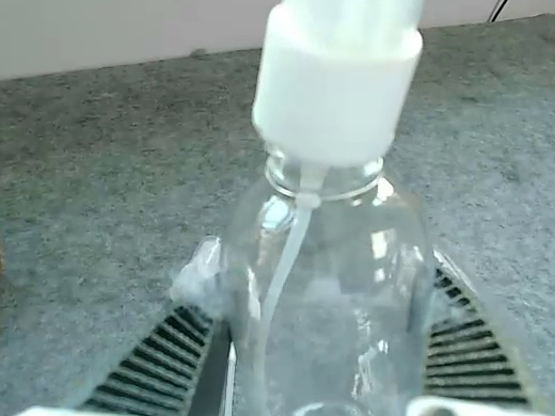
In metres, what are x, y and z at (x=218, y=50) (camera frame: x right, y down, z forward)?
(-0.055, -0.145, 0.445)

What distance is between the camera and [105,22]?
380 millimetres

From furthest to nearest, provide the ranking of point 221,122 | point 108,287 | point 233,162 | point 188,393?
point 221,122, point 233,162, point 108,287, point 188,393

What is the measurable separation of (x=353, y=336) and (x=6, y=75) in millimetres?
381

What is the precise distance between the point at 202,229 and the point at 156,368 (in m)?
0.208

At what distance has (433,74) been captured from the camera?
47.7cm

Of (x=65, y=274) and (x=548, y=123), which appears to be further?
(x=548, y=123)

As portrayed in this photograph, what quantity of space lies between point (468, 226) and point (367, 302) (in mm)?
268

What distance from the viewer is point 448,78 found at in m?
0.475

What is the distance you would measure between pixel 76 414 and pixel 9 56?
366 millimetres

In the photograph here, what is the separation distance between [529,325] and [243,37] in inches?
13.02

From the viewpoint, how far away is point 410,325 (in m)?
0.095

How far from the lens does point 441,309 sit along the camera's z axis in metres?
0.098

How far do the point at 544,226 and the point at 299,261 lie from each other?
316 millimetres

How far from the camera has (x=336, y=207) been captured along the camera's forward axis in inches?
3.45

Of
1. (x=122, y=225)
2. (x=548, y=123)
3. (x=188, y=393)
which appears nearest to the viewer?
(x=188, y=393)

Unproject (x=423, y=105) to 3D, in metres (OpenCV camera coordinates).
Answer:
(0.130, -0.092, 0.433)

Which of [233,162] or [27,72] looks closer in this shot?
[233,162]

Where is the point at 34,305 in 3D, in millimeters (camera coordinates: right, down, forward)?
(-125, 50, 246)

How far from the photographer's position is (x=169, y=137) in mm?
353

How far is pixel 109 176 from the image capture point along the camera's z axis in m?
0.318

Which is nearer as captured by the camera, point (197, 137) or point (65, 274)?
point (65, 274)

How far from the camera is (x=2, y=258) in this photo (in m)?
0.262
